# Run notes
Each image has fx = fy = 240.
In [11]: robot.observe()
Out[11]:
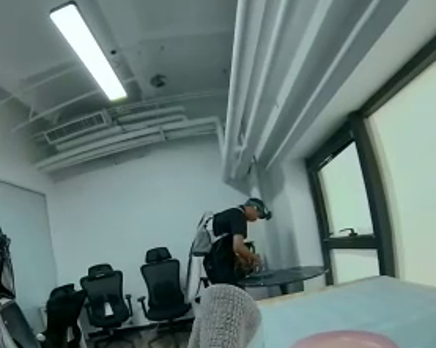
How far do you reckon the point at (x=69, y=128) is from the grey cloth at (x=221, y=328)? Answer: Approx. 3.68 m
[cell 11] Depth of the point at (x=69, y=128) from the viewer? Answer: Approx. 3.09 m
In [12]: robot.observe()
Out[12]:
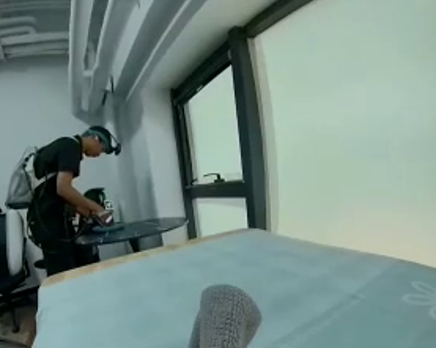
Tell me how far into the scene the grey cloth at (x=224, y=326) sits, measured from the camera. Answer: Approx. 0.09 m
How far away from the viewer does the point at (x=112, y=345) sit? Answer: Approx. 0.25 m
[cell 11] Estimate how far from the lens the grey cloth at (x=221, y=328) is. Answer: Approx. 0.09 m
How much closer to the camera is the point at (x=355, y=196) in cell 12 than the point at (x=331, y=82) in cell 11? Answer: 0.51 m
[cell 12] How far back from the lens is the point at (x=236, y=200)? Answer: Approx. 1.58 m
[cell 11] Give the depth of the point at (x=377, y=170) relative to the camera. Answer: Approx. 1.47 m
